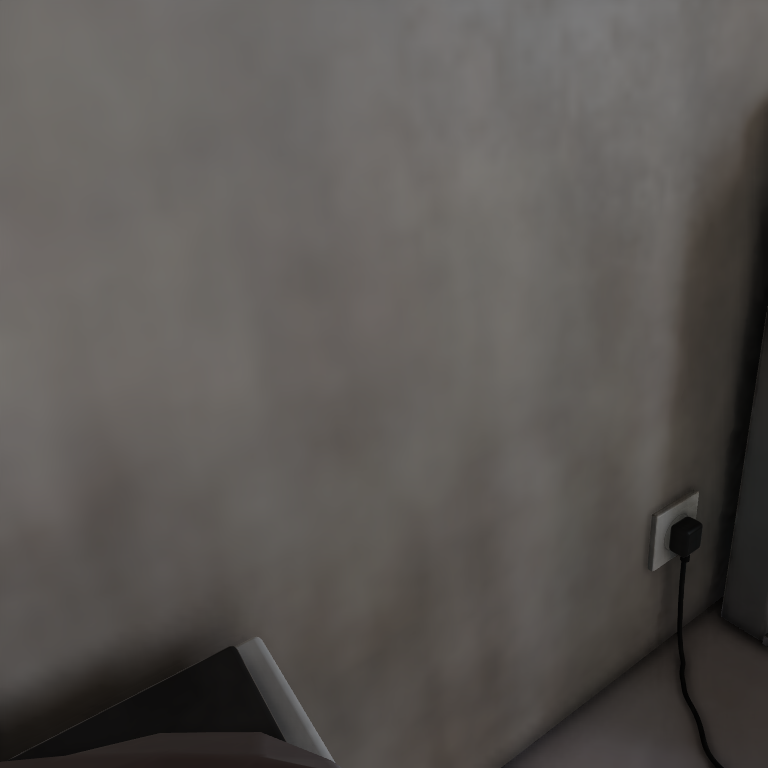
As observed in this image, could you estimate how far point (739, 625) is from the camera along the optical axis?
85.1 centimetres

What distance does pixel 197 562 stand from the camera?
0.418 metres

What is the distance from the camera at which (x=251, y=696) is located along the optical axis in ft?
1.115

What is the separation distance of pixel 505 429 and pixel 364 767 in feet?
1.147

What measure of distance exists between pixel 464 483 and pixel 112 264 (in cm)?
33.8

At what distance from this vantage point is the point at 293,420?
0.426 metres

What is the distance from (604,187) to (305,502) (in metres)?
0.367

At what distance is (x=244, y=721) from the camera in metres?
0.326

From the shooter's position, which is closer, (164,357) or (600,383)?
(164,357)

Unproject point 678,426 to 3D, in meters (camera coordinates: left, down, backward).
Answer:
(-0.342, 0.049, -0.705)

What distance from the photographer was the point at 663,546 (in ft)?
2.457

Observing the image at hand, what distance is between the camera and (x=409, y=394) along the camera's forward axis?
1.560ft

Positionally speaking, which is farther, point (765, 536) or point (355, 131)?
point (765, 536)

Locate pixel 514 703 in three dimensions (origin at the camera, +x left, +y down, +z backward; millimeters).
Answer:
(-148, 362, -687)

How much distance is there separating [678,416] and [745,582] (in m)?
0.303

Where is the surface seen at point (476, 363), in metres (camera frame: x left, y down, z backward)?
(-0.077, -0.017, -0.504)

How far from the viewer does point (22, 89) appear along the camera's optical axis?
29.3 centimetres

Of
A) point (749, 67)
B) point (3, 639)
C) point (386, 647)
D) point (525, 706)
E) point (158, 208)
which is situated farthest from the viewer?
point (525, 706)

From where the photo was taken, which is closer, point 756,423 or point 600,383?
point 600,383

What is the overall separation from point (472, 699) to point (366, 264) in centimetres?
48.2

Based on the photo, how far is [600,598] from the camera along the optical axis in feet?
2.369

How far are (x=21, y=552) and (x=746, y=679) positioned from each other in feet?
2.793

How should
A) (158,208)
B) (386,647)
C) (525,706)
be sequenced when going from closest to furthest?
1. (158,208)
2. (386,647)
3. (525,706)
